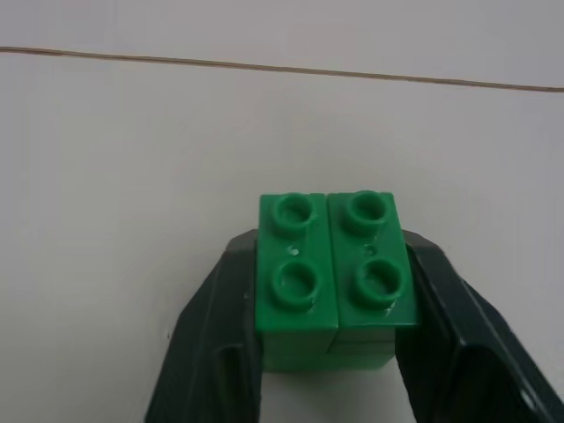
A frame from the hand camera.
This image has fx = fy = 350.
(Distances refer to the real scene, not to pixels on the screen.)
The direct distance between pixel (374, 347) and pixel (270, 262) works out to 3.0 centimeters.
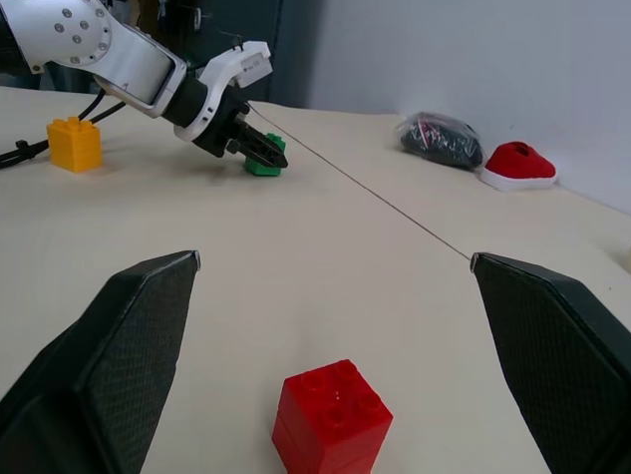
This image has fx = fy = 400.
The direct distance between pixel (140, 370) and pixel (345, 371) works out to 10.4 centimeters.
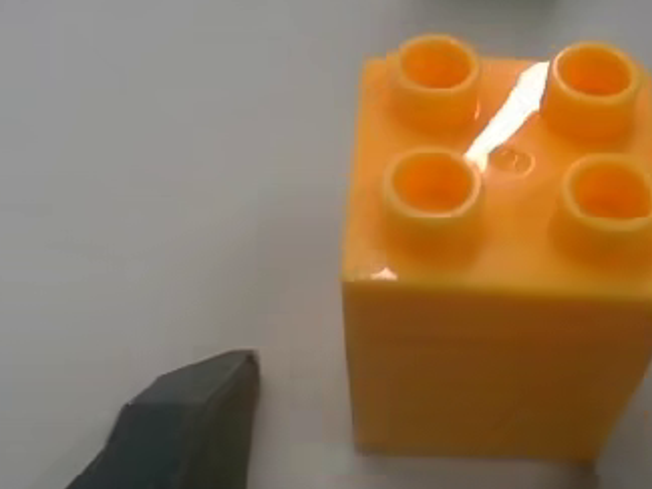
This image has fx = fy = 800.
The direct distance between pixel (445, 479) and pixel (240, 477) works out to 2.4 centimeters.
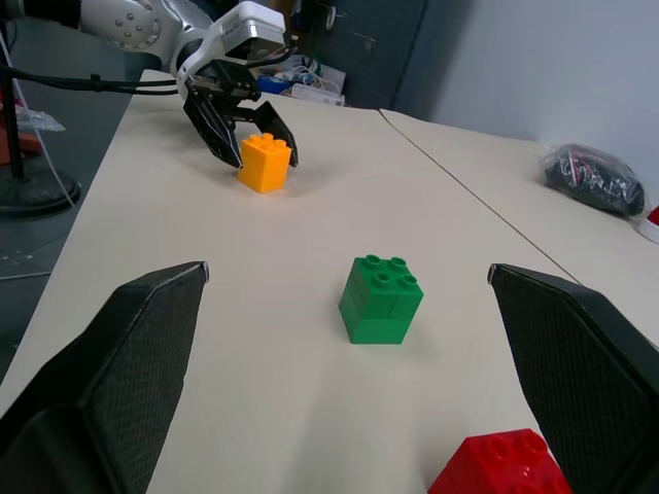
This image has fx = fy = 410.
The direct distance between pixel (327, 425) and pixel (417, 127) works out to 63.2 centimeters.
